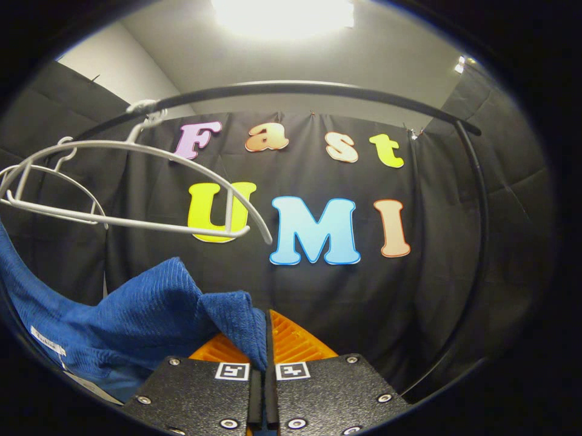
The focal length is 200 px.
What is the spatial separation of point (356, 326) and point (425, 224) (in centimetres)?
60.2

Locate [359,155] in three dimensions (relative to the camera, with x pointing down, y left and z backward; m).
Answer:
(-0.365, -0.366, -0.936)

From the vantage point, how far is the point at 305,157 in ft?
2.963

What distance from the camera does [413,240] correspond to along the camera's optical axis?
795 millimetres

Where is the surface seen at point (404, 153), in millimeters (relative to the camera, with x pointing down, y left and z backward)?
(-435, -696, -977)

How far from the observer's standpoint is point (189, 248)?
696 mm

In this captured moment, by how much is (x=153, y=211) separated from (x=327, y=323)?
950 millimetres

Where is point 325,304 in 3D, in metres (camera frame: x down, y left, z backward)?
(0.368, -0.142, -0.665)

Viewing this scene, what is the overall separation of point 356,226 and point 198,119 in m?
1.109

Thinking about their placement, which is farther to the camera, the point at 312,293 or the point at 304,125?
the point at 304,125

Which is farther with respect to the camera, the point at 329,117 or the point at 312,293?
the point at 329,117

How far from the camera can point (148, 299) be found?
0.104 m

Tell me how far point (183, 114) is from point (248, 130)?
166.9cm

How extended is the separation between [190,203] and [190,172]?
20.3 centimetres

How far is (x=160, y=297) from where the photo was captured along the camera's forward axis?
0.108 metres

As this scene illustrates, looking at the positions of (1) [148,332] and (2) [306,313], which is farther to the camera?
(2) [306,313]

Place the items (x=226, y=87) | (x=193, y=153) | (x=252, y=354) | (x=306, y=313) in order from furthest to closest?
(x=193, y=153) > (x=306, y=313) > (x=226, y=87) > (x=252, y=354)

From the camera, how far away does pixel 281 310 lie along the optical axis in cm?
64.0

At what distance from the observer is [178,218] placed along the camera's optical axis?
76.6cm

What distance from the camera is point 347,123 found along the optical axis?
40.70 inches

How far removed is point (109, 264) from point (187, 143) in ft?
2.751

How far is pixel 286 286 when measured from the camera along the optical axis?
2.221 ft

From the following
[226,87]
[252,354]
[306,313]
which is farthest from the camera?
[306,313]
